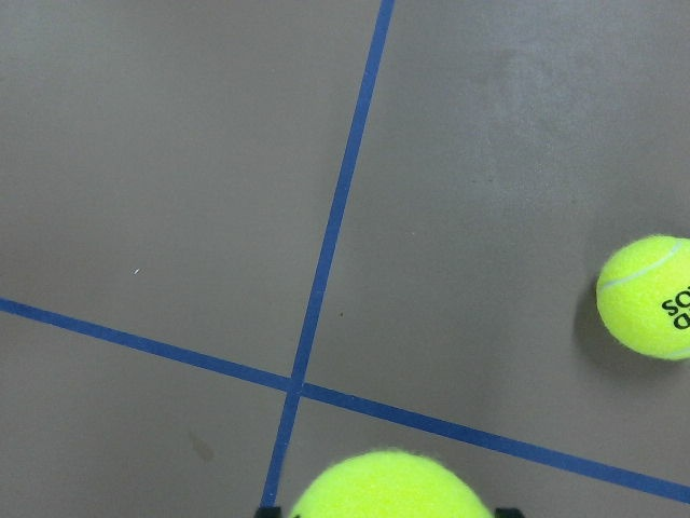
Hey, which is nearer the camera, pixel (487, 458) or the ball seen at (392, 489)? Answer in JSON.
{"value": "ball seen at (392, 489)"}

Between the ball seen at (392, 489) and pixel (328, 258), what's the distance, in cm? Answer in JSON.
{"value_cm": 23.0}

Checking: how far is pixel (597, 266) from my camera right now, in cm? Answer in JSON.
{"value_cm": 32.6}

